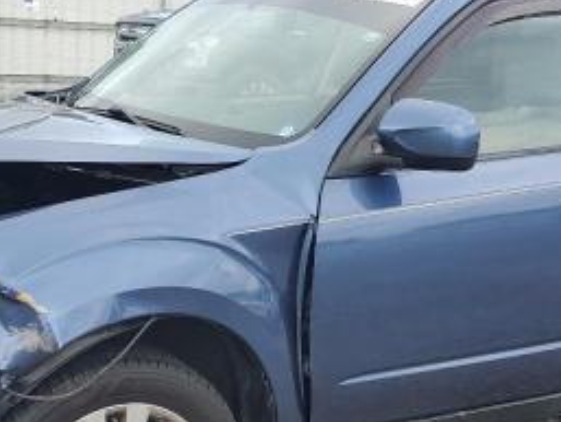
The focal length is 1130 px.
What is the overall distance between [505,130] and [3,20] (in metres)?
18.4

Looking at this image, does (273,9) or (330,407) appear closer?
(330,407)

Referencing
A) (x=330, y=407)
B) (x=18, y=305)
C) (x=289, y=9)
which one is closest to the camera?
(x=18, y=305)

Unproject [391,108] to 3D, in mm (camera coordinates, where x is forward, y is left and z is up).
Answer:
(3235, -315, 288)

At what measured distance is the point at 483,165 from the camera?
3.51 meters

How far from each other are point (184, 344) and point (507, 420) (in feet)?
4.00

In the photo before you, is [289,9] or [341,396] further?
[289,9]

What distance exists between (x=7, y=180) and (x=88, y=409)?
2.05 ft

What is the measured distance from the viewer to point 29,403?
2711mm

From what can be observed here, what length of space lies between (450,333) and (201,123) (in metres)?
1.00

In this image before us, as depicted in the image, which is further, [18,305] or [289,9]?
[289,9]

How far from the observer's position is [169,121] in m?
3.61

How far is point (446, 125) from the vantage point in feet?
10.3

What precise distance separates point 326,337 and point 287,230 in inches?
13.1

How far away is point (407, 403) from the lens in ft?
11.2

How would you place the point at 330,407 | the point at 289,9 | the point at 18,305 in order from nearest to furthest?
1. the point at 18,305
2. the point at 330,407
3. the point at 289,9

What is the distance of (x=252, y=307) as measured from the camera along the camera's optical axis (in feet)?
9.93

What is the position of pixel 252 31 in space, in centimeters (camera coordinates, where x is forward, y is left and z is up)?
(393, 10, 61)

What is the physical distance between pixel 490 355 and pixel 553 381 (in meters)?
0.35

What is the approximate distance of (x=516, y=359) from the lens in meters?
3.61

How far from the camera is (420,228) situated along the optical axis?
3.30 m

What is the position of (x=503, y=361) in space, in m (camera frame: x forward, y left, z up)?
(3.58, -0.71, -0.48)

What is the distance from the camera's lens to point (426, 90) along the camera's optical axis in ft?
11.4
